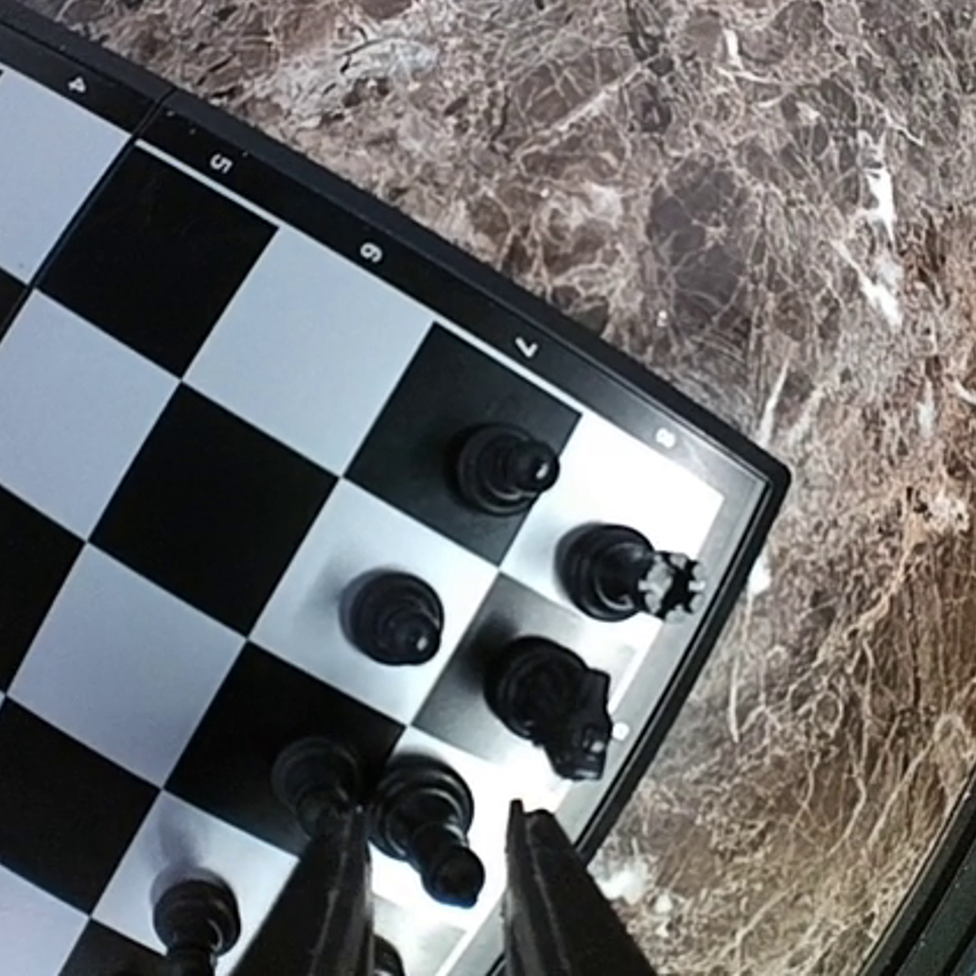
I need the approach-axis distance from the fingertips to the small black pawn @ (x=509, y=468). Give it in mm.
The remaining forward travel before the fingers are even with the small black pawn @ (x=509, y=468) is 55 millimeters.

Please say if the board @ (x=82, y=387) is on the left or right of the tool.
Relative to the gripper, the board @ (x=82, y=387) is on the left.

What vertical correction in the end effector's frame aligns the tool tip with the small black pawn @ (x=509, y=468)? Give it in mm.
In the end effector's frame, the vertical correction needed to align with the small black pawn @ (x=509, y=468) is 27 millimeters up.

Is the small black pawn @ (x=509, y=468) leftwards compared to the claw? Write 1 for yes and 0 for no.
0

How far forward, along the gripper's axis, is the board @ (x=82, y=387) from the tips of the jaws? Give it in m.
The board @ (x=82, y=387) lies ahead of the gripper tips, along the gripper axis, by 0.055 meters.

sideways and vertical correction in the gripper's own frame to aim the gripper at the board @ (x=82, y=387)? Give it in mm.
Aligning the claw with the board @ (x=82, y=387) in the gripper's frame takes 60 millimeters left and 41 millimeters up.

